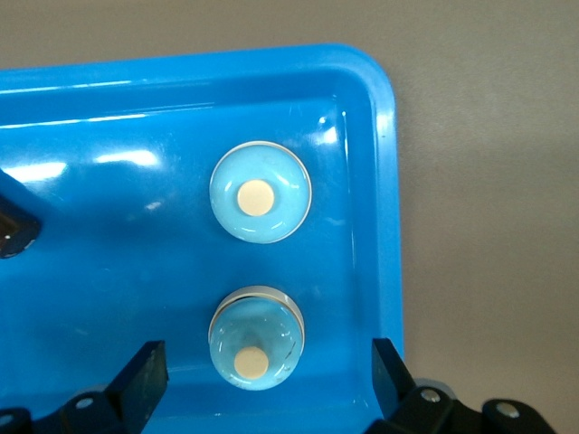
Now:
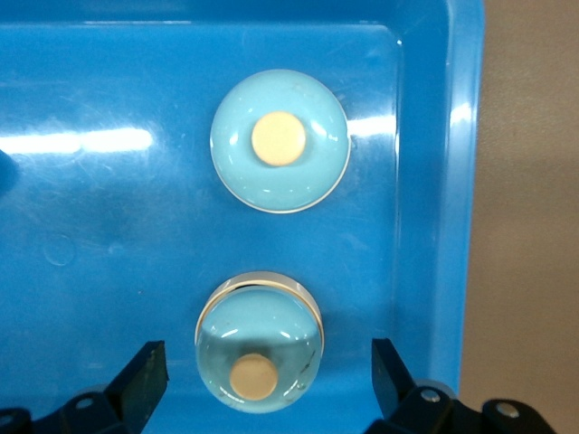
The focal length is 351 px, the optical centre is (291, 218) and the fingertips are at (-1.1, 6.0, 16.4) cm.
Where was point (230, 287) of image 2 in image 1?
[232, 298]
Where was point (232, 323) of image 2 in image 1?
[234, 325]
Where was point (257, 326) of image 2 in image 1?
[252, 326]
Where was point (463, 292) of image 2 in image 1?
[400, 293]
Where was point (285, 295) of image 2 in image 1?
[272, 302]
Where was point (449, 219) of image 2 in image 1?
[384, 244]
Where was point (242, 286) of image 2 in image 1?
[241, 298]
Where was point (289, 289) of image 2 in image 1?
[275, 298]
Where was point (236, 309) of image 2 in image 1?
[237, 315]
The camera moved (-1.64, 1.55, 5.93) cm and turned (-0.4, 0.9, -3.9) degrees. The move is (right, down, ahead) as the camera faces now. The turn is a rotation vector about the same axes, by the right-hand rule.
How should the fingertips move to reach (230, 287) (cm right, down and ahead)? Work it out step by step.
In image 1: (232, 298)
Lens distortion: small
With the camera's turn undone = (232, 298) rotated by (0.4, -0.9, 3.9) degrees = (221, 291)
Disparity in x = 221 − 230 = -9 px, too small to triangulate
Estimated depth ≈ 17.0 cm
Right of the camera = (x − centre x) × depth ÷ focal length = (230 − 291) × 17.0 ÷ 351 = -3.0 cm
Down from the camera = (y − centre y) × depth ÷ focal length = (287 − 218) × 17.0 ÷ 351 = 3.3 cm
From the fingertips = (right, down, depth) − fingertips = (-3.0, 3.3, 17.0) − (-1.1, 6.0, 16.4) = (-1.9, -2.7, 0.6) cm
Would closing now pinch that exact spot? no
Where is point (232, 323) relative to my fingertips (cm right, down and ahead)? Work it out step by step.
In image 1: (234, 325)
Lens distortion: small
With the camera's turn undone = (234, 325) rotated by (0.4, -0.9, 3.9) degrees = (221, 318)
Disparity in x = 221 − 232 = -11 px
Pixels from centre = 221 − 291 = -70 px
Depth = (focal length × move right − pixels from centre × move ahead) ÷ disparity = (351 × (-1.64) − (-70) × 5.93) ÷ (-11) = (-575.64 − (-415.1)) ÷ (-11) = -160.54 ÷ (-11) = 14.6 cm
Right of the camera = (x − centre x) × depth ÷ focal length = (232 − 291) × 14.6 ÷ 351 = -2.5 cm
Down from the camera = (y − centre y) × depth ÷ focal length = (323 − 218) × 14.6 ÷ 351 = 4.4 cm
From the fingertips = (right, down, depth) − fingertips = (-2.5, 4.4, 14.6) − (-1.1, 6.0, 16.4) = (-1.4, -1.6, -1.8) cm
Would closing now pinch that exact spot? no
